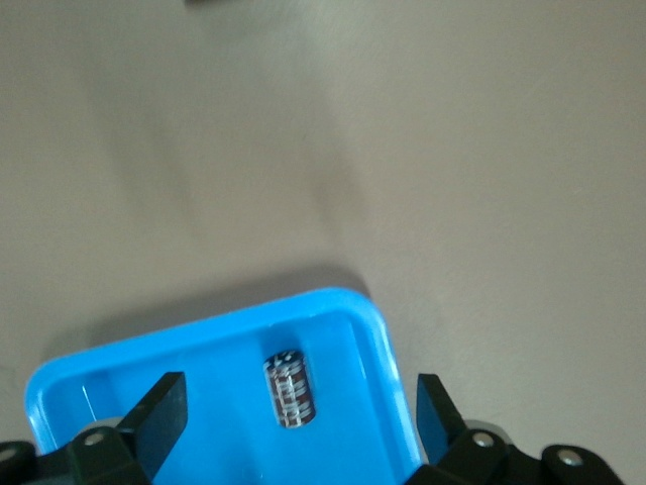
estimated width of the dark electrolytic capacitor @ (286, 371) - 0.026m
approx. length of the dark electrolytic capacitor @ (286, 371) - 0.052m
